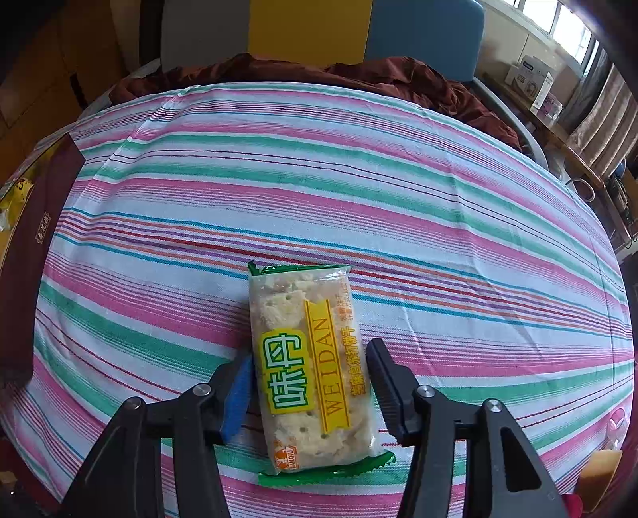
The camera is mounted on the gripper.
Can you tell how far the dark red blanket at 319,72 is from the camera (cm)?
Roughly 26.3 centimeters from the viewpoint.
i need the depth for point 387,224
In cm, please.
Estimated at 16.0 centimeters.
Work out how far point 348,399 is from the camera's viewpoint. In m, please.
About 0.095 meters from the camera.
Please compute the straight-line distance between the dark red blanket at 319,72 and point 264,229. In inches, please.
Roughly 11.6 inches.
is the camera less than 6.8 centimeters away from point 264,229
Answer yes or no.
no
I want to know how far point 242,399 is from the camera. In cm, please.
It's roughly 8.7 centimeters from the lens.
